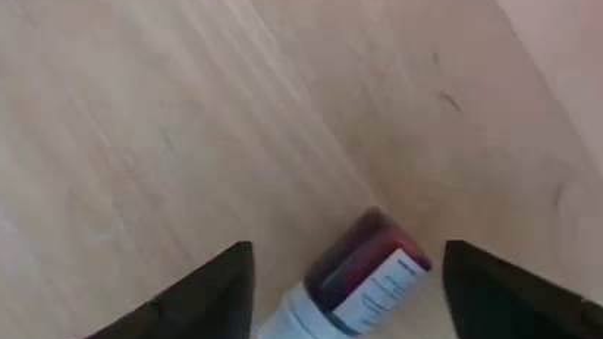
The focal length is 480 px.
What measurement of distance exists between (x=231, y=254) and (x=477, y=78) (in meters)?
0.071

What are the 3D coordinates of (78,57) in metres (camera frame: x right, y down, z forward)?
(-0.054, -0.027, 0.114)

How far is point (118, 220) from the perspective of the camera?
0.117 m

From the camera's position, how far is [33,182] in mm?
117

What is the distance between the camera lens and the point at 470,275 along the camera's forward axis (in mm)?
91

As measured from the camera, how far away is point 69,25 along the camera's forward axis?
0.373 ft

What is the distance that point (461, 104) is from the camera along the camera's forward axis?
0.114 meters

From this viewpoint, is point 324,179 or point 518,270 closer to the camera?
point 518,270

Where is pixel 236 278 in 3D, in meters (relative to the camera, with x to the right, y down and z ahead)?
(-0.012, 0.020, 0.086)

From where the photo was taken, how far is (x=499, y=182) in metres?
0.116

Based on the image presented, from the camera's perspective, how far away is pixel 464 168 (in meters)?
0.115

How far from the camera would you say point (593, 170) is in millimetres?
115

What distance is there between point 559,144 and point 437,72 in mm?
35

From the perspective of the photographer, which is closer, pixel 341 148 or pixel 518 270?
pixel 518 270

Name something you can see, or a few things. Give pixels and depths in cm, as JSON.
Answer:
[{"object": "white cap", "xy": [297, 338], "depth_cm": 10.2}]

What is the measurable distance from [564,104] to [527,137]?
0.012m

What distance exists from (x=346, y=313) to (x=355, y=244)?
1.5 cm

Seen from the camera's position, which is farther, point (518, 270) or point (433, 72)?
point (433, 72)
